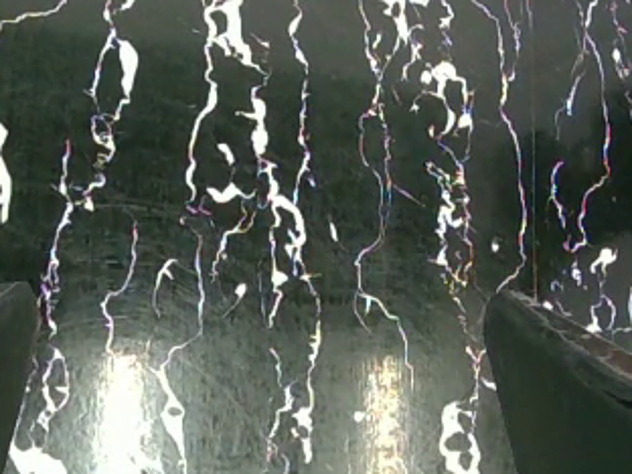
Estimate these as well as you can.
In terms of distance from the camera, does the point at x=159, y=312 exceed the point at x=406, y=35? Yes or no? No.
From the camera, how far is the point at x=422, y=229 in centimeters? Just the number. 43.6
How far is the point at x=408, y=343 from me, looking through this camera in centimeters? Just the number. 42.6
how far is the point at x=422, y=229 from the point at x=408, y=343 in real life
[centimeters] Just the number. 6.2
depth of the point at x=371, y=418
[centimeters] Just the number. 41.2
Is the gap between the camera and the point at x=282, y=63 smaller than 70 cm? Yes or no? Yes.
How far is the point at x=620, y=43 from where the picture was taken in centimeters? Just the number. 51.5
